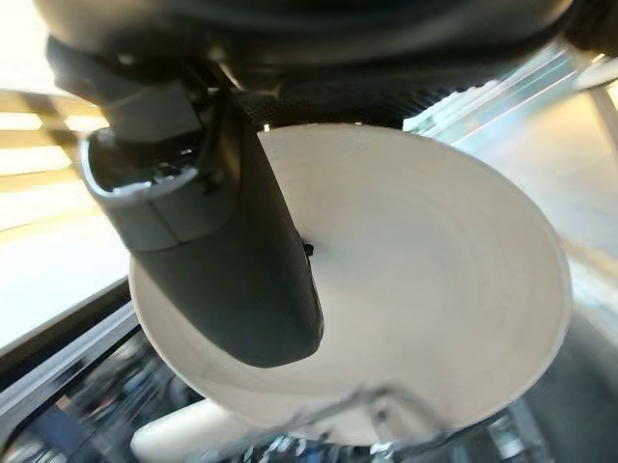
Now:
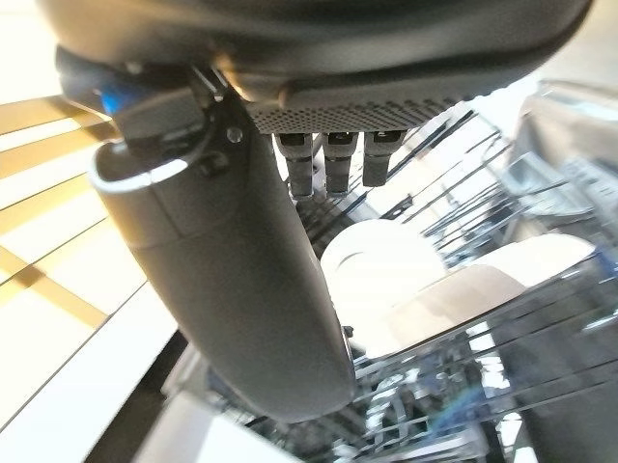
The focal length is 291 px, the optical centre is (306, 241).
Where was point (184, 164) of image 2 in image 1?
moved
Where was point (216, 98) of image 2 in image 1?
on the gripper
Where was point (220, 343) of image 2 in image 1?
on the gripper
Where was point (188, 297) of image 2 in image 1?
on the gripper
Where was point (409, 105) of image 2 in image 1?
on the gripper
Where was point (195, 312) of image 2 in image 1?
on the gripper
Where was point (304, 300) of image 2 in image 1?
on the gripper
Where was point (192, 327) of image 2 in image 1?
on the gripper
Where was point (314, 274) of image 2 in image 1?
moved
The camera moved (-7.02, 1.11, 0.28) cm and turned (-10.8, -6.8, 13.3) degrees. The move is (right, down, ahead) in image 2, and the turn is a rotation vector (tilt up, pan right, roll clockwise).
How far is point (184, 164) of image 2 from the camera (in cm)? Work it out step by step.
Same point in image 1: it moved, so can't triangulate
Estimated depth ≈ 4.9 cm
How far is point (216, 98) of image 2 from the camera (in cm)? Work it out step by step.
Same point in image 1: it moves with the camera, so can't triangulate
Estimated depth ≈ 5.1 cm
